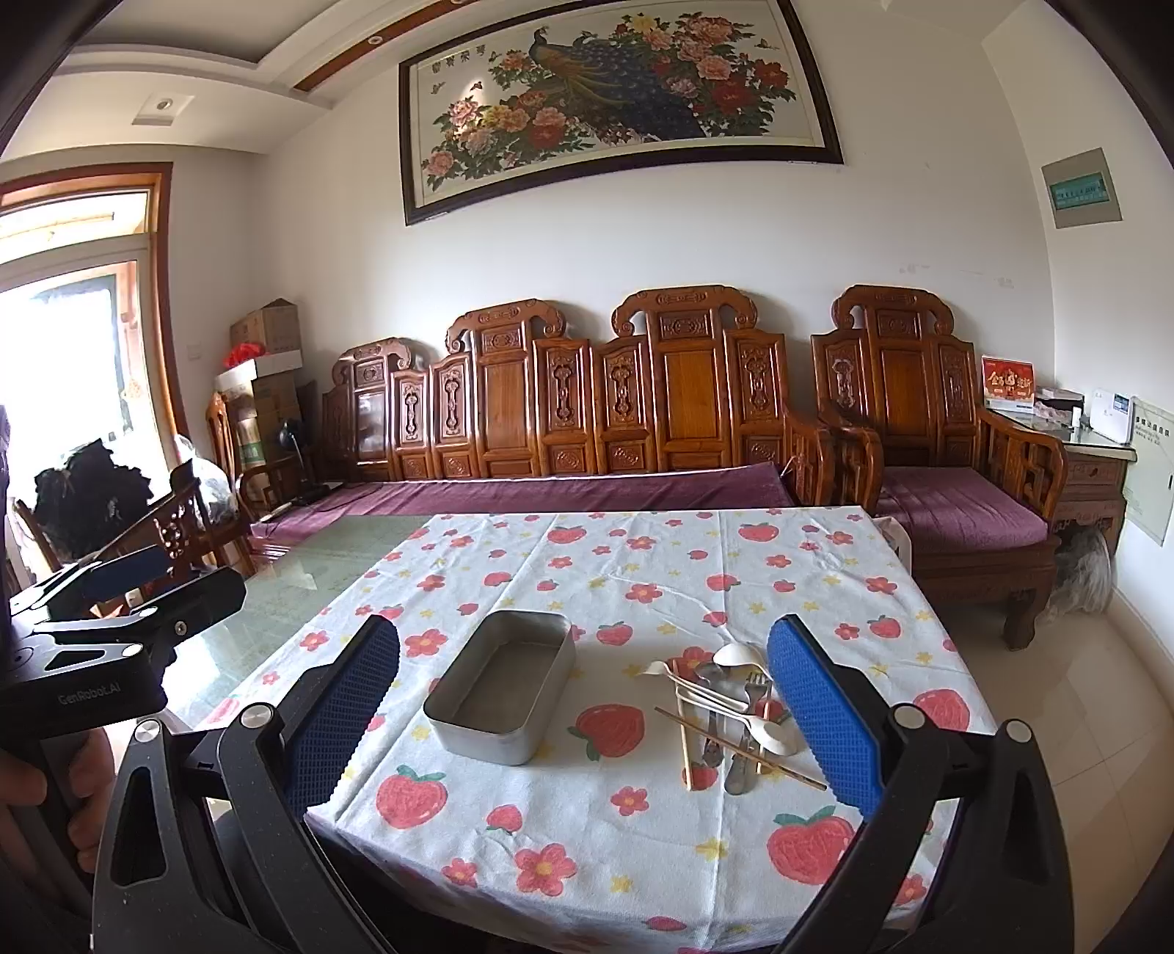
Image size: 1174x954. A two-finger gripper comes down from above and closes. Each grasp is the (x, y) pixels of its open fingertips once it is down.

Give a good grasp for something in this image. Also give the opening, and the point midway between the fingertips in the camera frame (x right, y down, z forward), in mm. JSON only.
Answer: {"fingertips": [[533, 690], [579, 682]], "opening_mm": 52, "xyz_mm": [-32, 218, 483]}

